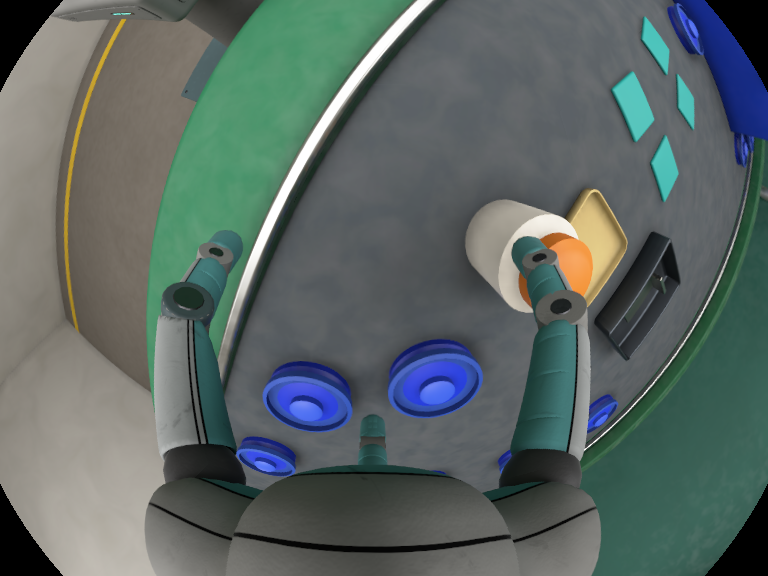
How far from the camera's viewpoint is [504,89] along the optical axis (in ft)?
0.623

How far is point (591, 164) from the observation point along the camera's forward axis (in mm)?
222

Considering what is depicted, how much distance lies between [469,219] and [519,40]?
0.734 feet

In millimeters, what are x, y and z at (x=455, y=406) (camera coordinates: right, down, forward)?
(103, 170, 337)

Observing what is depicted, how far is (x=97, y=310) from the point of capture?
3.637 ft

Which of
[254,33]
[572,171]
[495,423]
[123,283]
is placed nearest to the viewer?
[254,33]

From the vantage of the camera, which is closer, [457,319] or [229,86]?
[229,86]

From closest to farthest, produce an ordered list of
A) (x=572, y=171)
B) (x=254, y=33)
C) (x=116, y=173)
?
(x=254, y=33)
(x=572, y=171)
(x=116, y=173)

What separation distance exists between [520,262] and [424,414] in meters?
0.288

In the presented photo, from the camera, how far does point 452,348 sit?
296 mm

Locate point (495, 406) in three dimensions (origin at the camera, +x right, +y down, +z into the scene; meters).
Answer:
(0.195, 0.207, 0.393)

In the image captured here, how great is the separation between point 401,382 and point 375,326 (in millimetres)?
82

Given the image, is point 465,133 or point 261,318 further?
point 261,318

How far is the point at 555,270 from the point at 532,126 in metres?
0.209

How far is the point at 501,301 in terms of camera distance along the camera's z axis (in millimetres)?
297

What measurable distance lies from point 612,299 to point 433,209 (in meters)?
0.336

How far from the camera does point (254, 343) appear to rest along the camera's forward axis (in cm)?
30.6

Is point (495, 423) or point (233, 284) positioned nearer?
point (233, 284)

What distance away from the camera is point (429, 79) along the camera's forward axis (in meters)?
0.188

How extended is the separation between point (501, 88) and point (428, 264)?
208 millimetres

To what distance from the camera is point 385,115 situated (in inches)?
8.01

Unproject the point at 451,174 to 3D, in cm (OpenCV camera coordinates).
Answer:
(6.6, -11.1, 23.1)

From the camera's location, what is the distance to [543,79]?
180mm
